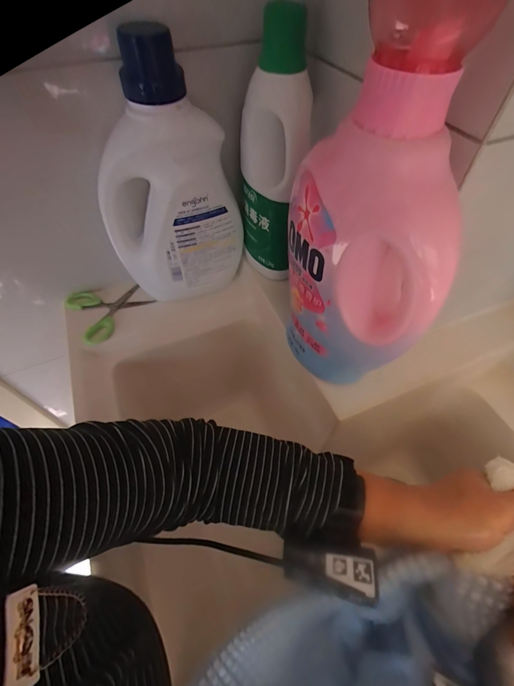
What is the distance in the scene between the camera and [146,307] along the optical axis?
48.6cm

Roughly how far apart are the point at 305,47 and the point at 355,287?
242 mm

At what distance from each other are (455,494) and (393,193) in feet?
0.758

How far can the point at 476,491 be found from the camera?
246mm

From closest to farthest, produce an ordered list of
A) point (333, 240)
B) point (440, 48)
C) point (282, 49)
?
point (440, 48)
point (333, 240)
point (282, 49)

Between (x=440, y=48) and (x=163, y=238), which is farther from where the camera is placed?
(x=163, y=238)

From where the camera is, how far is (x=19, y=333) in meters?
1.315

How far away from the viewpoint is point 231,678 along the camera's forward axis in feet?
0.891

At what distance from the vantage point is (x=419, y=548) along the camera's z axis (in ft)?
0.831

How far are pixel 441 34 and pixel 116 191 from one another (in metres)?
0.331

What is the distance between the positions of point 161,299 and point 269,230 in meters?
0.196

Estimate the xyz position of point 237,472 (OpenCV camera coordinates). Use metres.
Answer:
(-0.018, 0.118, 0.284)

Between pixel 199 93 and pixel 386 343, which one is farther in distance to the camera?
pixel 199 93

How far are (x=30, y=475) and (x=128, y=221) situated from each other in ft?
1.171

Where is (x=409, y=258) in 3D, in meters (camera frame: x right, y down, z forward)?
(0.105, -0.058, 0.214)

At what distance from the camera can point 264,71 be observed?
30.1cm

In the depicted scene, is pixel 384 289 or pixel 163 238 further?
pixel 163 238

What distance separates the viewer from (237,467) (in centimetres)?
28.4

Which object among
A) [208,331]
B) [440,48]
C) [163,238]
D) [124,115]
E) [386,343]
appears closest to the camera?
[440,48]

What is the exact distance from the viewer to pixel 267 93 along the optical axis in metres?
0.313

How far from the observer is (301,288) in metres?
0.309

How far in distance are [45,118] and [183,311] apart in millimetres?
302

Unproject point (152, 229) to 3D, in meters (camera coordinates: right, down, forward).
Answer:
(-0.134, -0.147, 0.404)
